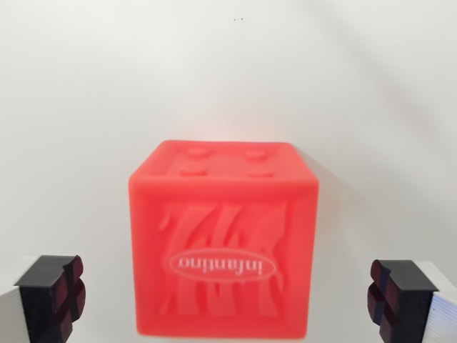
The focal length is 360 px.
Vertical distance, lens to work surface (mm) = 143
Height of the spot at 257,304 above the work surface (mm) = 48
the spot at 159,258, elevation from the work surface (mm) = 47
